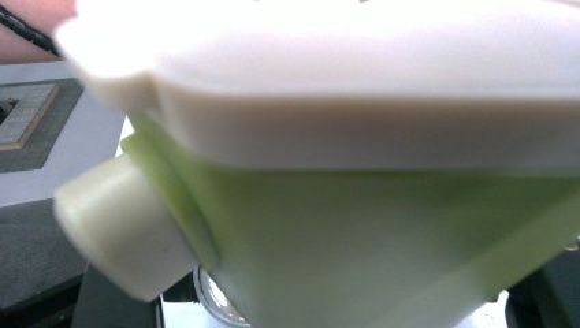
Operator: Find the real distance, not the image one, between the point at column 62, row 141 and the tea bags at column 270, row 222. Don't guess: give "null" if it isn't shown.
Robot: null
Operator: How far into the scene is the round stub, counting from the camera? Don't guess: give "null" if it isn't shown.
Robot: 3 centimetres.
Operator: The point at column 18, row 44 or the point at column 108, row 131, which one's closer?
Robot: The point at column 18, row 44.
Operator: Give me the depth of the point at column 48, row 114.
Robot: 126 centimetres.
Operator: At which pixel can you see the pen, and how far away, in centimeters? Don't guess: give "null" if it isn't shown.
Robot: null
